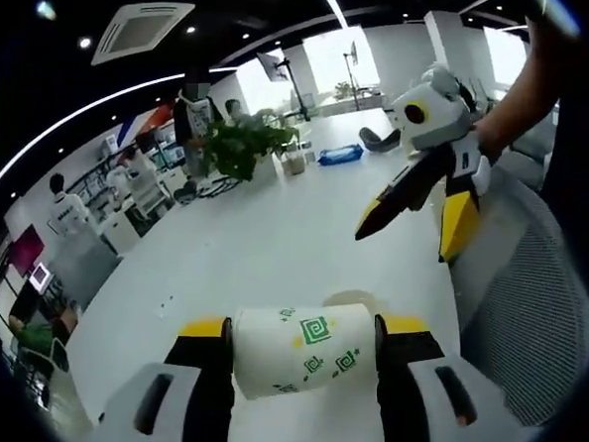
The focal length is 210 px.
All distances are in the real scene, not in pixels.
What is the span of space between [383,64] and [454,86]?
18.242ft

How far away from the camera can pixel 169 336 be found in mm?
347

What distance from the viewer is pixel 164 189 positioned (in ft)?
8.600

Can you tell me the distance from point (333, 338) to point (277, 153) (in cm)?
82.5

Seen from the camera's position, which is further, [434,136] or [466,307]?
[466,307]

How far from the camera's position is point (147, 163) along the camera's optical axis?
3660mm

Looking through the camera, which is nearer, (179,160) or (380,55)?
(380,55)

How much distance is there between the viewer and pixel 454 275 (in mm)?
288

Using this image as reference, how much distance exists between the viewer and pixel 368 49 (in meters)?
3.636

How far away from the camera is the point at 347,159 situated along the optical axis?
0.764 meters

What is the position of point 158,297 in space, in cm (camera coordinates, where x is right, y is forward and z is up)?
(-38.0, 46.5, -21.3)

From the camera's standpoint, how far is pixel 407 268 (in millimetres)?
323

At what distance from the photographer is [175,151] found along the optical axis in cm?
480.0

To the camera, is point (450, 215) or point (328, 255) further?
point (328, 255)

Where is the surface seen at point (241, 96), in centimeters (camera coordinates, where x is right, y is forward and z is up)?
(-156.3, 519.0, 359.5)

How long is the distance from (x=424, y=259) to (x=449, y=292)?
0.278 feet

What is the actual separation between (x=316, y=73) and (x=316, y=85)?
347 millimetres

